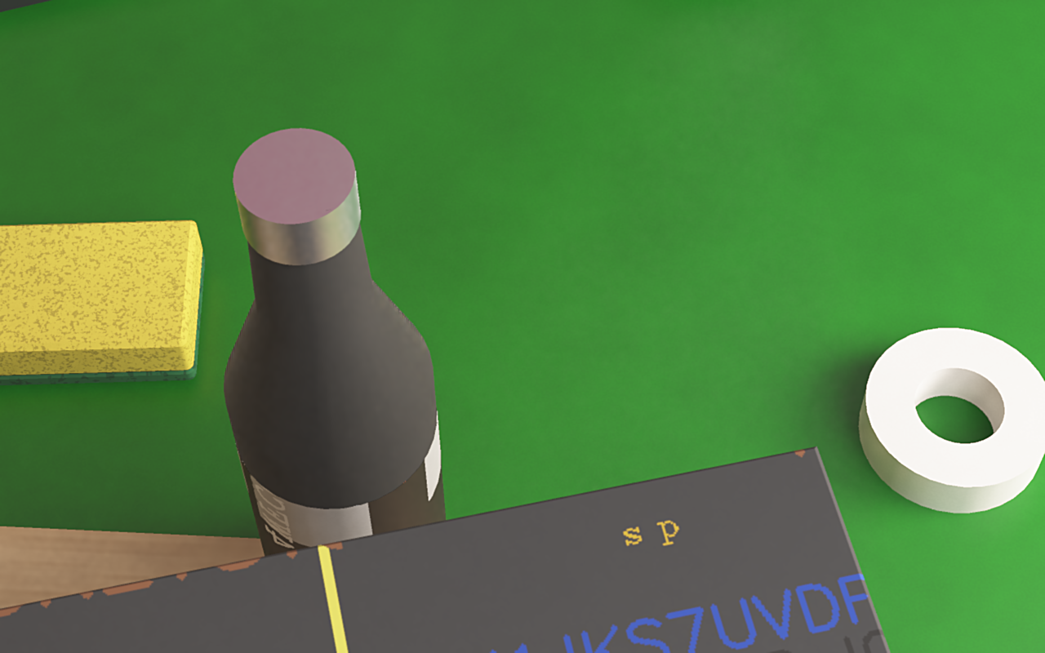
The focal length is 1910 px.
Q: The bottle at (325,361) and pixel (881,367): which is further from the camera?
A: pixel (881,367)
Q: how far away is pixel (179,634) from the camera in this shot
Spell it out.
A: thirty-four centimetres
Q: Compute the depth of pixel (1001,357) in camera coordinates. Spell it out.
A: sixty-nine centimetres
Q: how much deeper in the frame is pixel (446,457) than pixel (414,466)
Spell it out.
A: fourteen centimetres
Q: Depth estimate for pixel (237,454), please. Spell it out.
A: sixty-nine centimetres
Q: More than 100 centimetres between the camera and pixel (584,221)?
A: no
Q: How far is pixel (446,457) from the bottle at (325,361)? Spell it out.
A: nineteen centimetres
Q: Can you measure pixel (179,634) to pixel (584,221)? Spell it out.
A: forty-three centimetres
